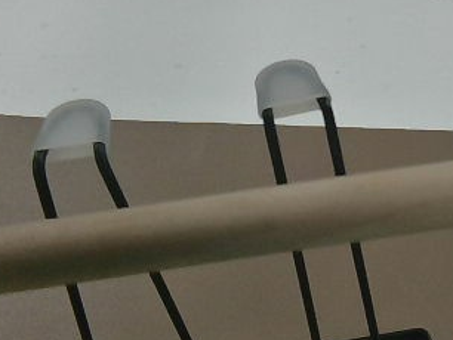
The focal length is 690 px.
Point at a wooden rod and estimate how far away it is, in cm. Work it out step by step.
Location: (205, 225)
Opposite edges: (170, 201), (180, 267)
Apparent span = √((180 − 170)² + (267 − 201)²) = 67 px
Actual span ≈ 1.4 cm
Depth = focal length × actual span / apparent span = 690 × 1.4 / 67 = 14.4 cm
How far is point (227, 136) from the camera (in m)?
0.419
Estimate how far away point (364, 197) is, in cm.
13.8
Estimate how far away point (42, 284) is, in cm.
14.0
